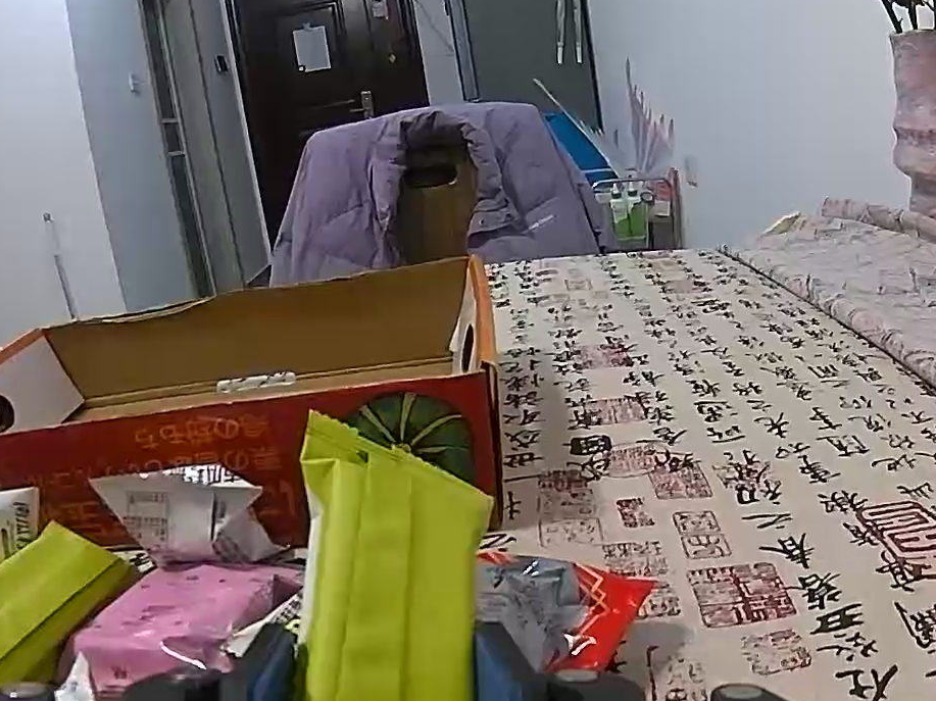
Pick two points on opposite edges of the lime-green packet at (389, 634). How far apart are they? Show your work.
True size ~ 3.2 cm
Opposite edges: (300, 630), (472, 639)
Apparent size = sqrt((472 - 300)**2 + (639 - 630)**2) = 172 px
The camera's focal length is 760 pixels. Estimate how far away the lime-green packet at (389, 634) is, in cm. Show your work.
Depth = focal length * true size / apparent size = 760 * 3.2 / 172 = 14.1 cm
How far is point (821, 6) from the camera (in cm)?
90.8
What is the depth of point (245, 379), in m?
0.533
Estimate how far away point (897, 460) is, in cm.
30.3
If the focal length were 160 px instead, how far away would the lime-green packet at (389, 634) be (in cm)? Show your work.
Depth = focal length * true size / apparent size = 160 * 3.2 / 172 = 3.0 cm
